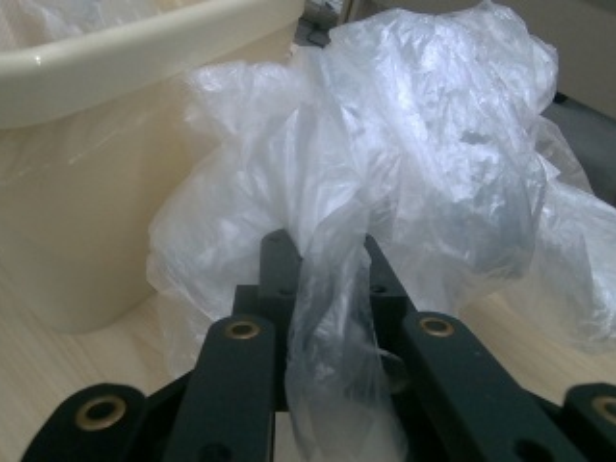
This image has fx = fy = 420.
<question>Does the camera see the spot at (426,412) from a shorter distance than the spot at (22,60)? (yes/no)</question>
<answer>Yes.</answer>
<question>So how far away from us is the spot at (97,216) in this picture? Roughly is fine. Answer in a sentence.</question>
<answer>The z-distance from the camera to the spot at (97,216) is 15 cm.</answer>
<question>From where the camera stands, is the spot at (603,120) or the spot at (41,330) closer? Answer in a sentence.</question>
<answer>Between the spot at (603,120) and the spot at (41,330), the one that comes first in depth is the spot at (41,330).</answer>
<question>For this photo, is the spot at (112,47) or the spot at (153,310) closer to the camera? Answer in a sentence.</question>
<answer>Checking the spot at (112,47) against the spot at (153,310), the one with less depth is the spot at (112,47).</answer>
